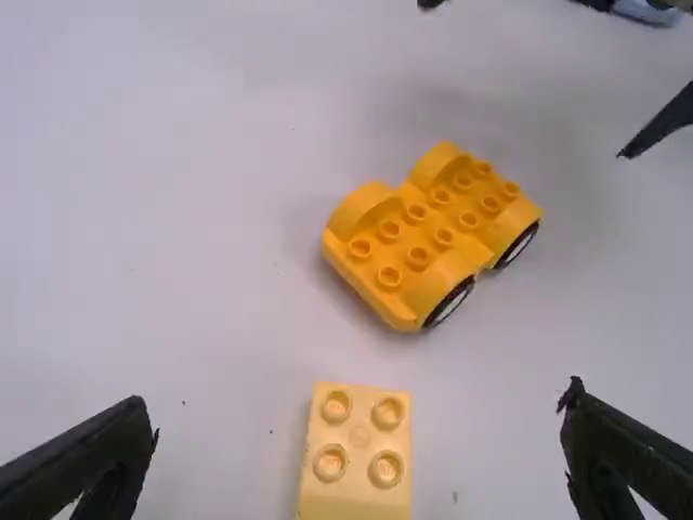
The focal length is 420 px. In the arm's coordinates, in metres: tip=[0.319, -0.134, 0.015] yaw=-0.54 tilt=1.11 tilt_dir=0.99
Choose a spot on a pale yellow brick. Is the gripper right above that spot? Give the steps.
Pale yellow brick: pixel (357, 439)
Spot straight below the gripper: (347, 455)
Error right in the image ~ 0.003 m
Error up in the image ~ 0.004 m
Image right, in the arm's axes = (cos(yaw), sin(yaw)) = (cos(-0.54), sin(-0.54)) = (0.858, -0.514)
Image up, in the arm's axes = (-sin(yaw), cos(yaw)) = (0.514, 0.858)
Move = error right * image right + error up * image up = 0.003 * (0.858, -0.514) + 0.004 * (0.514, 0.858) = (0.005, 0.002) m
Target = tip + move = (0.319, -0.134) + (0.005, 0.002) = (0.324, -0.132) m
Length of the move = sqrt(0.005**2 + 0.002**2) = 0.005 m
Lined up (within 0.02 m)? 0.005 < 0.02, so yes
